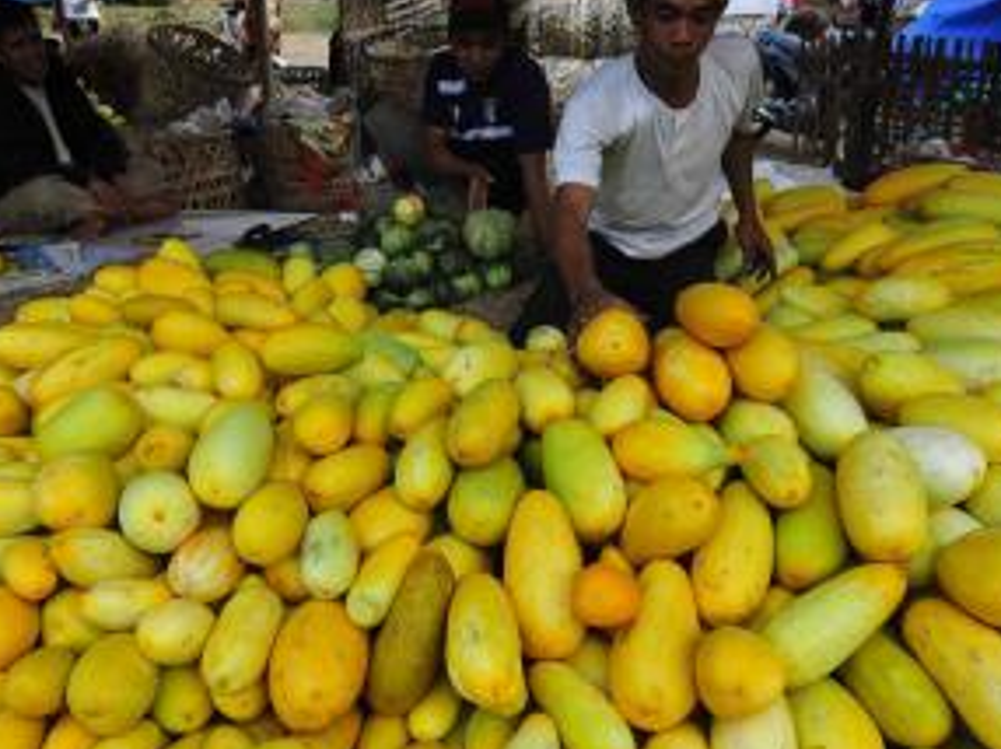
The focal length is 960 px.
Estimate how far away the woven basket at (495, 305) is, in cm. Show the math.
Edges: (453, 307), (536, 288)
Real size ≈ 35.6 cm
Size in the image = √((536 - 453)² + (307 - 288)²) = 85 px
Depth = focal length · real size / size in the image = 960 · 35.6 / 85 = 402.1 cm
